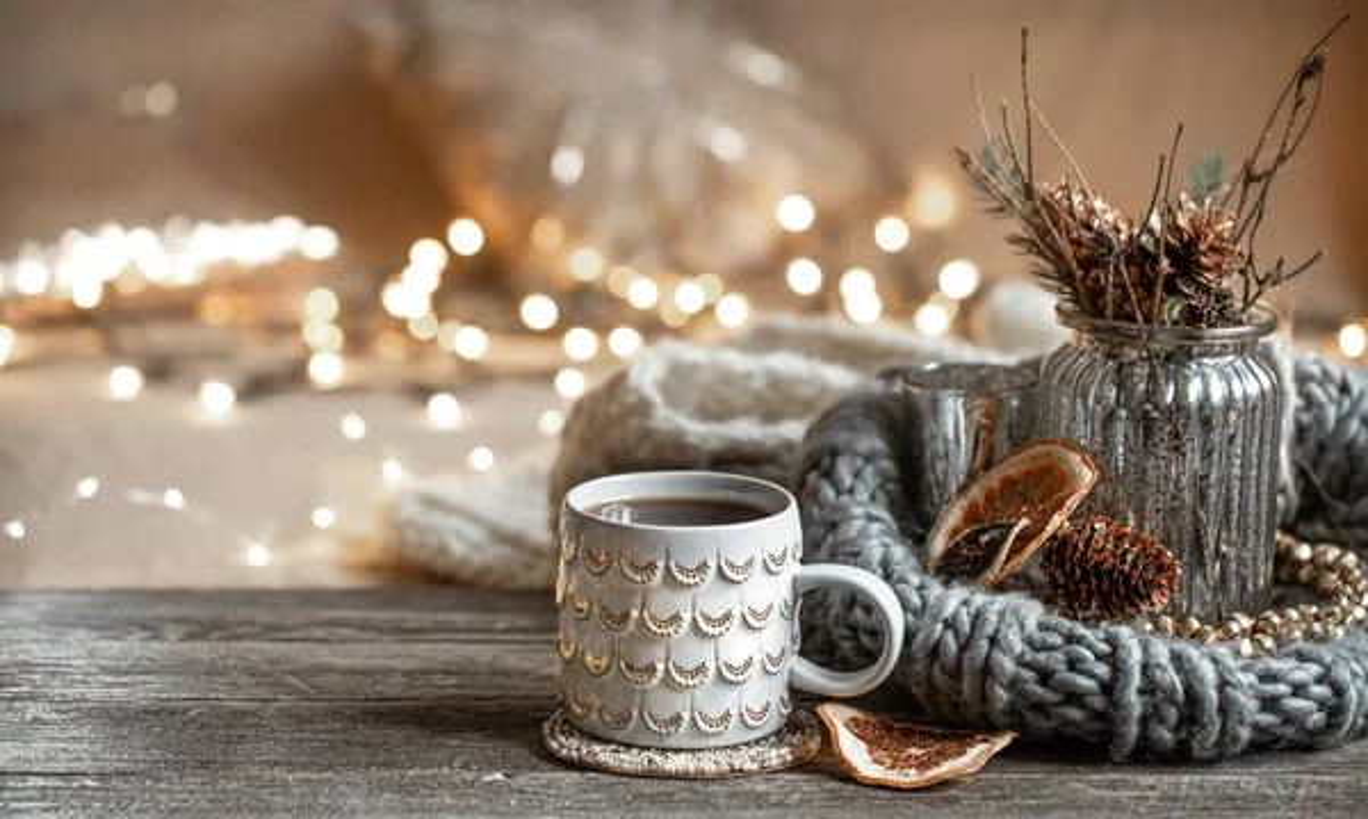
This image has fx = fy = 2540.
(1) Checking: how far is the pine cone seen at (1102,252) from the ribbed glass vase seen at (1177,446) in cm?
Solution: about 8.1 cm
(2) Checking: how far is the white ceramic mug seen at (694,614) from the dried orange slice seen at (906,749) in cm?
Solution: about 9.4 cm
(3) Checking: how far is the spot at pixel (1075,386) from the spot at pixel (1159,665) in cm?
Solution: about 13.4 cm
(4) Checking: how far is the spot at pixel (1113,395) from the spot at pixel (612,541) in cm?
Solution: about 21.3 cm
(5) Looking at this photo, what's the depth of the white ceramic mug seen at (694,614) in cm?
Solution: about 91.8 cm
